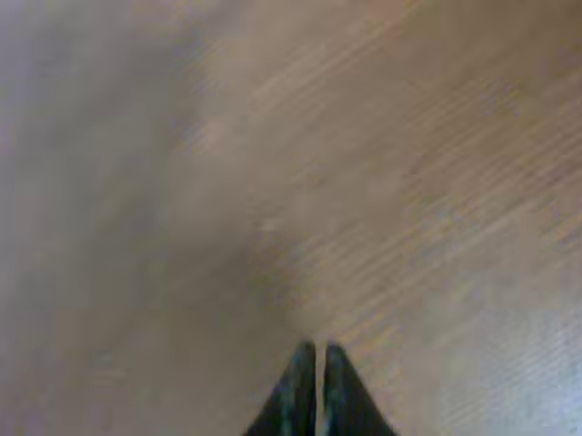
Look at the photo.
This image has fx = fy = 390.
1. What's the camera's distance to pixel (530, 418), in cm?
10.3
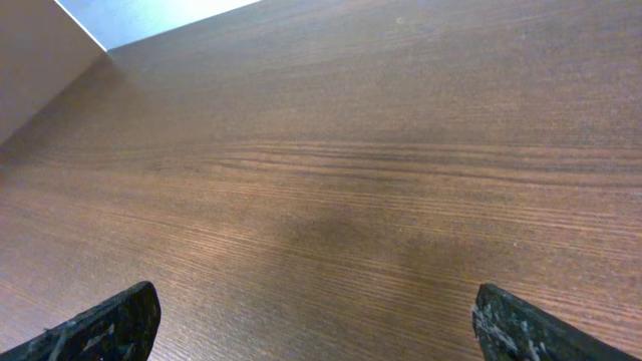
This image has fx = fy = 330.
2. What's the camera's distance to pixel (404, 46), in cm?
33.2
